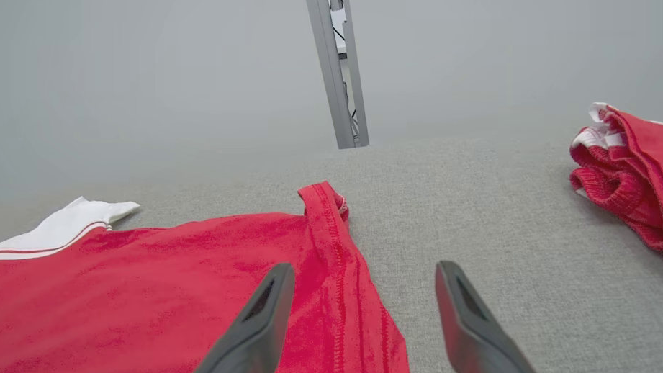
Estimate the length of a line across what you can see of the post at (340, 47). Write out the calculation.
True size ≈ 7.2 cm
Endpoints: (317, 52), (354, 45)
Size in the image = √((354 − 317)² + (52 − 45)²) = 38 px
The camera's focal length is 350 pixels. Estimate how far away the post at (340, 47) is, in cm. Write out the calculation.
Depth = focal length × true size / size in the image = 350 × 7.2 / 38 = 66.3 cm
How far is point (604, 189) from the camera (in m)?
0.265
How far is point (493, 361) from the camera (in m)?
0.072
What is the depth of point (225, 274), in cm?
26.0
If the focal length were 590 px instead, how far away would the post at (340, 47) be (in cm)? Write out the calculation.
Depth = focal length × true size / size in the image = 590 × 7.2 / 38 = 111.8 cm
